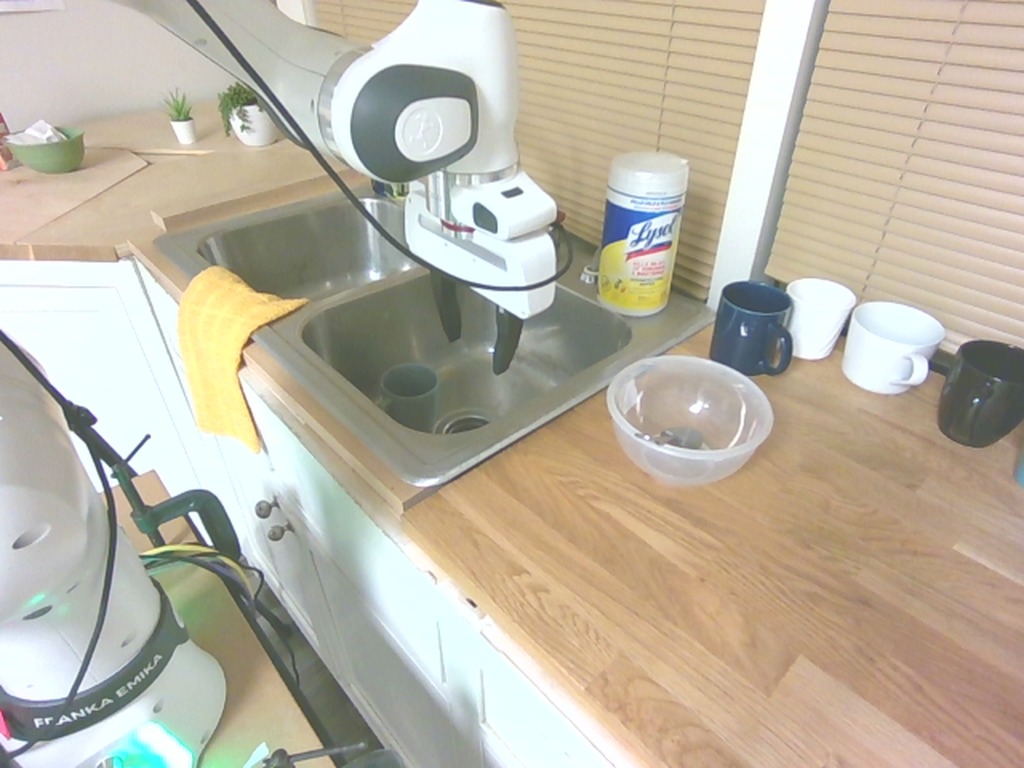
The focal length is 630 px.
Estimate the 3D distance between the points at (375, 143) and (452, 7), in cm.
12.2
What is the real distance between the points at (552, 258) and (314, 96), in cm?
23.5
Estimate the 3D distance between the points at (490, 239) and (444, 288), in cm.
14.0
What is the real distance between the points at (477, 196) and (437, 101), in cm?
9.9
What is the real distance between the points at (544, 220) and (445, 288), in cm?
17.1
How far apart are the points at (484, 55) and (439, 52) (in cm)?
4.0
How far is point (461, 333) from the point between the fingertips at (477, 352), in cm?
4.0
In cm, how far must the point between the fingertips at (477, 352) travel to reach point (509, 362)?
5.1
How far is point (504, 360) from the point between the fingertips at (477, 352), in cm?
5.4
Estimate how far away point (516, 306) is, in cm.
58.9
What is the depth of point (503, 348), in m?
0.65
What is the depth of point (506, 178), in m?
0.56
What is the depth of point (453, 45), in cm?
47.4
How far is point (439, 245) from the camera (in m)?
0.65
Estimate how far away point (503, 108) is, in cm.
52.2
